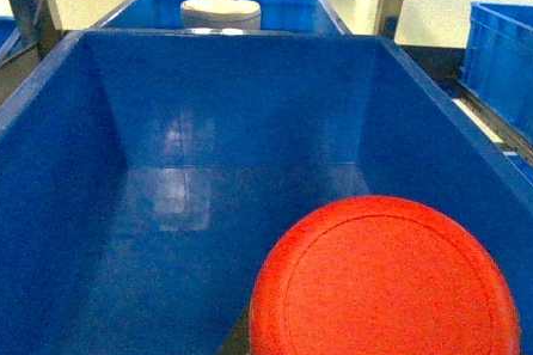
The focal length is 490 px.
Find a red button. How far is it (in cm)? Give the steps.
Position in the image: (385, 323)
Endpoints: (249, 327), (519, 327)
Size in the image = 519 − 249 = 270 px
Physical size ≈ 3.7 cm
Depth = focal length × physical size ÷ size in the image = 490 × 3.7 ÷ 270 = 6.7 cm
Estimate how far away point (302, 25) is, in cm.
95.0
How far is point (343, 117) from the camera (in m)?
0.61
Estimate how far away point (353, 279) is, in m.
0.07
